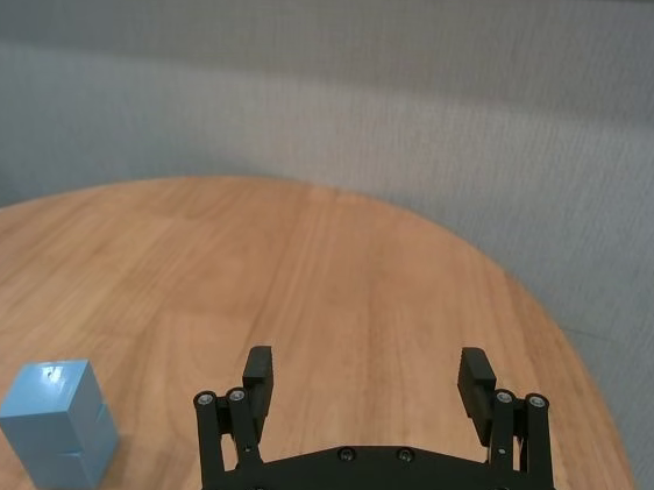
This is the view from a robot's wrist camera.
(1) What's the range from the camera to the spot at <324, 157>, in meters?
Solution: 0.522 m.
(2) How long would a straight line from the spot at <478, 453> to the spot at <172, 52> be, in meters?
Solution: 0.511 m.
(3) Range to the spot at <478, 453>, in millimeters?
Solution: 251 mm.
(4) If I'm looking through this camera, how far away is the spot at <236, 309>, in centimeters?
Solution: 35.2 cm.
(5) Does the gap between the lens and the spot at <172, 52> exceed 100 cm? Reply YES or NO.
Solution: NO.
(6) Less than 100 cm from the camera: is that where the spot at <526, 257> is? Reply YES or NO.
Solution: YES.
